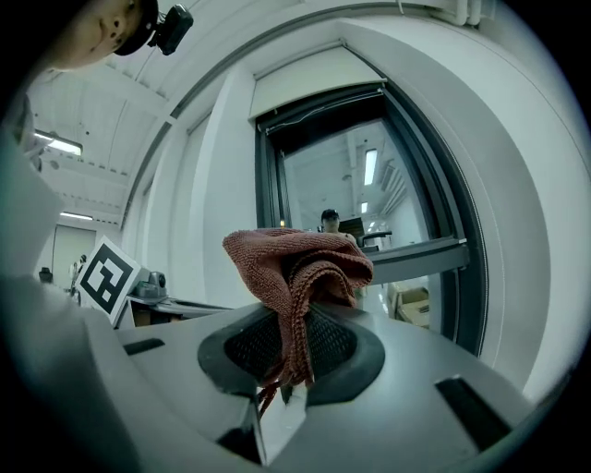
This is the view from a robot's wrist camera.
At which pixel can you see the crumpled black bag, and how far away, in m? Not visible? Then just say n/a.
n/a
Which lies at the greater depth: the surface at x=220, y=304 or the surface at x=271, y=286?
the surface at x=220, y=304
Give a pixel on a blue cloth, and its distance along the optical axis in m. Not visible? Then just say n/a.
n/a
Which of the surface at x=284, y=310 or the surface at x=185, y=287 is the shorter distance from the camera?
the surface at x=284, y=310
